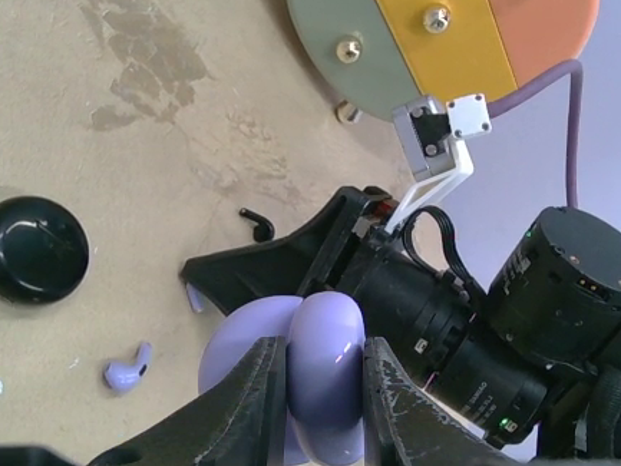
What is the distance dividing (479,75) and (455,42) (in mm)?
39

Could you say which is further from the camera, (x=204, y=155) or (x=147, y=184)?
(x=204, y=155)

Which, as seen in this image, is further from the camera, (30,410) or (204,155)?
(204,155)

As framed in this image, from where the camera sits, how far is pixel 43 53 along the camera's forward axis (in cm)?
29.5

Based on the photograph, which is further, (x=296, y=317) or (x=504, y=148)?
(x=504, y=148)

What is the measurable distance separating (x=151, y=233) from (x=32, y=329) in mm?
90

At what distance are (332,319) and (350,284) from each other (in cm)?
13.1

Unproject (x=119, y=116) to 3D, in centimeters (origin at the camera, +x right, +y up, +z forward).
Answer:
(-10.8, 6.6, 32.9)

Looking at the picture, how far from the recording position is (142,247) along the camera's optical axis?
1.067ft

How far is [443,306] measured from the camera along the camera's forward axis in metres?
0.28

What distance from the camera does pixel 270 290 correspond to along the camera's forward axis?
12.37 inches

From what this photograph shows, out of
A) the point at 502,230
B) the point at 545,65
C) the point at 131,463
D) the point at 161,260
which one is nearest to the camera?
the point at 131,463

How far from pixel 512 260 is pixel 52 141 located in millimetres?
232

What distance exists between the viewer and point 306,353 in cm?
13.9

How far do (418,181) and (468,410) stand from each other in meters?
0.12

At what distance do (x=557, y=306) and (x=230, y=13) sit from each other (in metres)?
0.34

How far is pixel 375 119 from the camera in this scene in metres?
0.65

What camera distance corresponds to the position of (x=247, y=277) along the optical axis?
0.32 meters

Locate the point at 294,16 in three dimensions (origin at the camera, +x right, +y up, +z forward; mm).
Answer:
(-12, 179, 472)

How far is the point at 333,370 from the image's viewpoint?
5.37 inches

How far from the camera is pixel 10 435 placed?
0.804 ft

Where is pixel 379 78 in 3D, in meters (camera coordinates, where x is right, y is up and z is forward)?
(0.061, 0.136, 0.494)

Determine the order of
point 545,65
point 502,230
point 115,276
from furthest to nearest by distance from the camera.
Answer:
point 502,230 > point 545,65 > point 115,276
